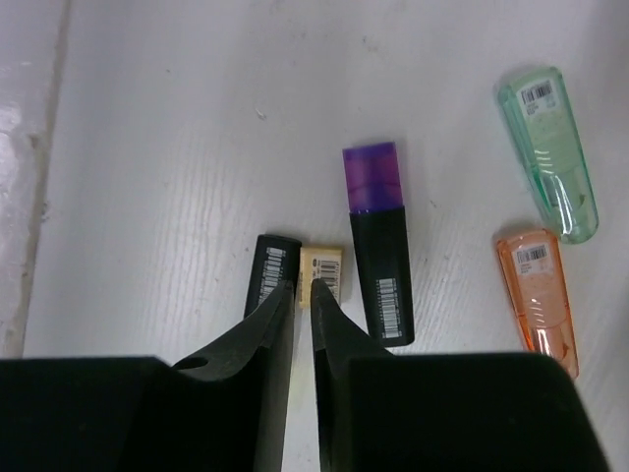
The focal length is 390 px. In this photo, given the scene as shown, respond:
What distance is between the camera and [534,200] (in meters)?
0.192

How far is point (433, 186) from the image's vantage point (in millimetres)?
197

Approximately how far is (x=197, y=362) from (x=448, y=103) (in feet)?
0.562

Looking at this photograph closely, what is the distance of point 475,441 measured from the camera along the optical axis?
2.9 centimetres

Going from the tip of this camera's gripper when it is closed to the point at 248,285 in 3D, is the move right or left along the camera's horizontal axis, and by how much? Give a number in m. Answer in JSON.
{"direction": "left", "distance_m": 0.033}

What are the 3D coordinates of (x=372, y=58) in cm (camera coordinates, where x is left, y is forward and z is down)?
(-2.8, 19.1, -8.9)

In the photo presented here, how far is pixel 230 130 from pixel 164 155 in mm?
40

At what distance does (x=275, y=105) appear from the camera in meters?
0.200

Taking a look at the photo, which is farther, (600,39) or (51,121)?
(51,121)

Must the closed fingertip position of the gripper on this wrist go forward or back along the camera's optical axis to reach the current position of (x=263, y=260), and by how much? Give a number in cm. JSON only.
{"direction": "forward", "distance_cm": 5.4}

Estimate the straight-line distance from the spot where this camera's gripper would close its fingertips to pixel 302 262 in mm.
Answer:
53

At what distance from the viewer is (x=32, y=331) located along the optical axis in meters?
0.238

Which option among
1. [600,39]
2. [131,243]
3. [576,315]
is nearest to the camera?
[600,39]

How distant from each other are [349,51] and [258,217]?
9.6 centimetres

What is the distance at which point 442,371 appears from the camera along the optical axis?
0.108ft

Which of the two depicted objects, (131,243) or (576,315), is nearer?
(576,315)

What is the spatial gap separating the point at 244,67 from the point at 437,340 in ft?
0.581

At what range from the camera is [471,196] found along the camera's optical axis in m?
0.196

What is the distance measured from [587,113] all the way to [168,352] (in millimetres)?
256

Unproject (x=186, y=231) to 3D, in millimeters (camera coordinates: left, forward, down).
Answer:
(72, 216, -4)

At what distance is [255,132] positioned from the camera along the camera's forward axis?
0.203 meters

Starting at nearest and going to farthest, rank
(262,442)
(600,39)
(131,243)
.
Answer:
1. (262,442)
2. (600,39)
3. (131,243)

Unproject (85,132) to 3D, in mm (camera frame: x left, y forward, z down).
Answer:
(128, 213, -59)

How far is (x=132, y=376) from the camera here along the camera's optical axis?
0.033m

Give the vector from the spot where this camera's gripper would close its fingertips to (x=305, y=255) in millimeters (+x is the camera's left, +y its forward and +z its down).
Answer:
(1, 51, -11)

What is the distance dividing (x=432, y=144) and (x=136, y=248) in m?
0.172

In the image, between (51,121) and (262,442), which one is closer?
(262,442)
